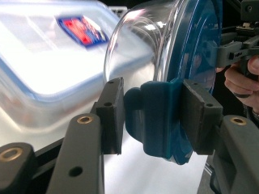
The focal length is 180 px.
distance camera point (x=245, y=142)
Reply in plain English.
Answer:
0.058 m.
distance camera point (x=220, y=50)
Reply in plain English.
Answer:
0.185 m.
distance camera point (x=232, y=137)
Reply in plain English.
Answer:
0.062 m.
distance camera point (x=36, y=169)
Reply in plain English.
Answer:
0.063 m.
distance camera point (x=238, y=76)
Reply in plain English.
Answer:
0.265 m.
distance camera point (x=38, y=123)
Reply in plain English.
Answer:
0.374 m.
